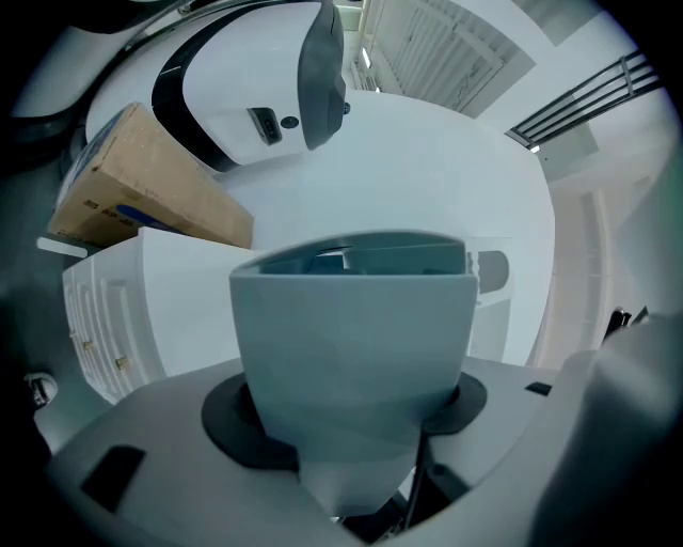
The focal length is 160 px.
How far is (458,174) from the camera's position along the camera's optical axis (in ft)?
2.812

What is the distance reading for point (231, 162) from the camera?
0.500m

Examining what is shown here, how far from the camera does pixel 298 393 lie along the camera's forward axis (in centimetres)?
5.6

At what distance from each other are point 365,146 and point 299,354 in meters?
1.046

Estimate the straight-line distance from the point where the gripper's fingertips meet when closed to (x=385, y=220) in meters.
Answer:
0.762

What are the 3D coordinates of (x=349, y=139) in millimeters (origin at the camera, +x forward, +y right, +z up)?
(768, 37, 753)

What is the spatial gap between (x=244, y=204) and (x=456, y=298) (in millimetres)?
890

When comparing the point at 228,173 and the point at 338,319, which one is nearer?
the point at 338,319

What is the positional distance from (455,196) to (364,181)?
1.977ft

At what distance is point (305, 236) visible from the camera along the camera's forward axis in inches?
28.05

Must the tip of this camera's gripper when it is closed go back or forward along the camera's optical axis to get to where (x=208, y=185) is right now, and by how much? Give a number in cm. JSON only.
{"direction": "forward", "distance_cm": 23.5}

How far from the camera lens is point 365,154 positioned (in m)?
0.779

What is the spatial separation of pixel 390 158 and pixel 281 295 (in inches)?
40.78

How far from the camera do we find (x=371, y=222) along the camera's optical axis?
0.764 m

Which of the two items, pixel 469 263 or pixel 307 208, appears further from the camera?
pixel 307 208

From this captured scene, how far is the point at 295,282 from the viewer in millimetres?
51

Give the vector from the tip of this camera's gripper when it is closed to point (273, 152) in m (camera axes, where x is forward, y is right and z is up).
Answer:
(0.409, -0.279, 0.522)

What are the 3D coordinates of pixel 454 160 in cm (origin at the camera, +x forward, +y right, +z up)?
(85.5, 76.7, 76.8)

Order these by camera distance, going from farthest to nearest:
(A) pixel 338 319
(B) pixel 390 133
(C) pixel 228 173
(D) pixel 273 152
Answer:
(B) pixel 390 133
(C) pixel 228 173
(D) pixel 273 152
(A) pixel 338 319

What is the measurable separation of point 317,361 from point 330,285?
0.095 feet

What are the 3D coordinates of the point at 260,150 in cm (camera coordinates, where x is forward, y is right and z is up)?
(48.1, -30.7, 45.5)

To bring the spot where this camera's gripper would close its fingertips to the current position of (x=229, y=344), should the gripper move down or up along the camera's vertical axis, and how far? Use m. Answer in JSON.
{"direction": "down", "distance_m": 0.121}

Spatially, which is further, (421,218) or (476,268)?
(421,218)

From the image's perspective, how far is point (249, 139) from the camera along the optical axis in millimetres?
405

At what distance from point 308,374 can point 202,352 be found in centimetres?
32.3

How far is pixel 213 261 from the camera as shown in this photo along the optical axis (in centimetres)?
29.4

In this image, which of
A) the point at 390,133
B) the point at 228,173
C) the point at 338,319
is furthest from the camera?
the point at 390,133
